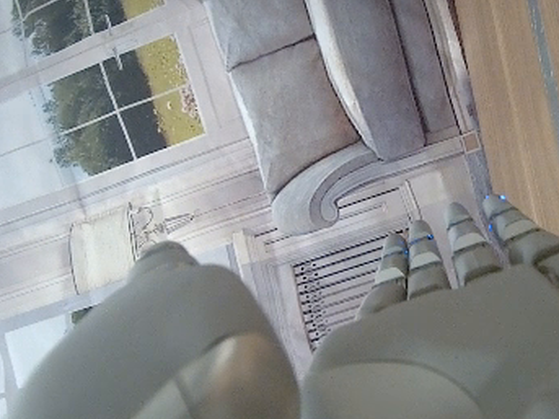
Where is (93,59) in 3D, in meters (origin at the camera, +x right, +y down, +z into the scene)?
(-0.273, -0.215, 0.655)

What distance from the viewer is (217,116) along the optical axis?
0.60 m

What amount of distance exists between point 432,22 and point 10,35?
2.239 feet

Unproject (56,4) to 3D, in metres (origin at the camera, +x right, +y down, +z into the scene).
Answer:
(-0.336, -0.300, 0.684)

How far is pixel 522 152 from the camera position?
0.30m

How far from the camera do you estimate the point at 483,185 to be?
46.0 centimetres

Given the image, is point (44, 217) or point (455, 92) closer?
point (455, 92)

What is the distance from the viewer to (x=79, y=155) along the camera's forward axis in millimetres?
680

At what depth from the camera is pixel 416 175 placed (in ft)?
1.63

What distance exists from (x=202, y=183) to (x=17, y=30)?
0.39 m

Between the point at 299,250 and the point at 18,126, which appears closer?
the point at 299,250

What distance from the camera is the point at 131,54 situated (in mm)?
634

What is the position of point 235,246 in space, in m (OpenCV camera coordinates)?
(-0.059, 0.052, 0.586)

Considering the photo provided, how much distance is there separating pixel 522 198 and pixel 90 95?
64.8 centimetres

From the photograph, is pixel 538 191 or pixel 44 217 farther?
pixel 44 217

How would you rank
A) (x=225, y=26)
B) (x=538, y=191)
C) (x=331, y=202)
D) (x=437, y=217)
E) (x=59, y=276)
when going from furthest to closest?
(x=59, y=276)
(x=225, y=26)
(x=331, y=202)
(x=437, y=217)
(x=538, y=191)

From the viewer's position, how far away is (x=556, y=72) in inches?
8.03

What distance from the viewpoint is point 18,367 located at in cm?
69.2

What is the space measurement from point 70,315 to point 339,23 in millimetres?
582

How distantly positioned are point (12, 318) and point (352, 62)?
64.6 centimetres

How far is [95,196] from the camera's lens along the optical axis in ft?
2.23

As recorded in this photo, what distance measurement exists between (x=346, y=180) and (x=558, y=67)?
34.6cm

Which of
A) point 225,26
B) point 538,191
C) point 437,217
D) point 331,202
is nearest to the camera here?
point 538,191
